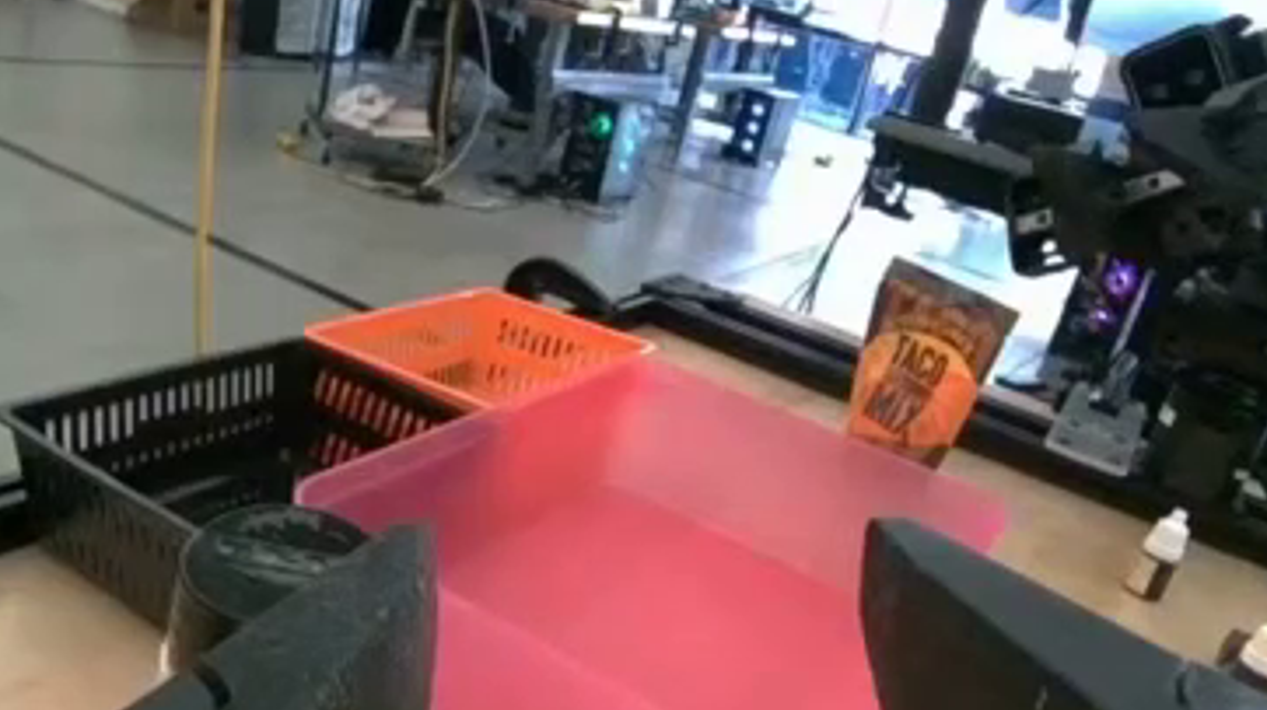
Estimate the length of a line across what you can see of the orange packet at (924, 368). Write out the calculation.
Real span ≈ 6.5 cm
Endpoints: (866, 342), (978, 392)
Span in the image = √((978 - 866)² + (392 - 342)²) = 123 px
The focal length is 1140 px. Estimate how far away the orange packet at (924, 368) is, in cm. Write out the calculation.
Distance from the camera = focal length · real span / span in the image = 1140 · 6.5 / 123 = 60.2 cm
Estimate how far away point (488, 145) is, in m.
5.08
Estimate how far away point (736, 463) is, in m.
0.53
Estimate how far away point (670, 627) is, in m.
0.45
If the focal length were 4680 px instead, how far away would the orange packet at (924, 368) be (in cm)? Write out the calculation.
Distance from the camera = focal length · real span / span in the image = 4680 · 6.5 / 123 = 247.3 cm
